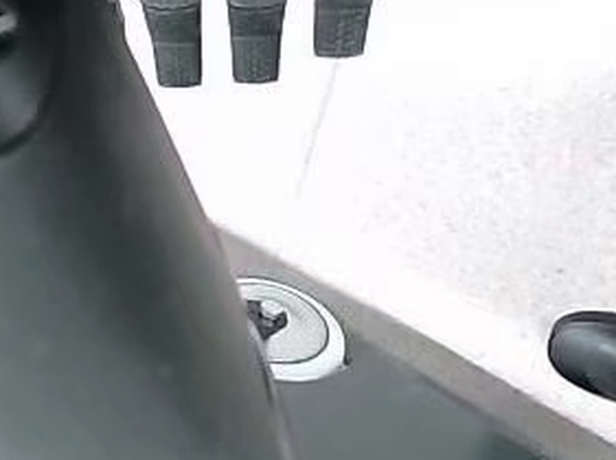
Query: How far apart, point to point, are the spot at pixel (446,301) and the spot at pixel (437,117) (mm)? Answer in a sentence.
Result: I'd say 154 mm.
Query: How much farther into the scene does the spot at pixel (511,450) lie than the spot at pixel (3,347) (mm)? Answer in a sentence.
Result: Depth difference is 520 mm.
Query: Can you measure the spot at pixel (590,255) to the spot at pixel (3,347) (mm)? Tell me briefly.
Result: roughly 546 mm
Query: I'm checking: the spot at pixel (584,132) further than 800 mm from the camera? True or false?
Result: false
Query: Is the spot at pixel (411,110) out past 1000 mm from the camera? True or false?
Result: false
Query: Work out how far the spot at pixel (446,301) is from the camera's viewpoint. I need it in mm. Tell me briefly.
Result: About 593 mm.
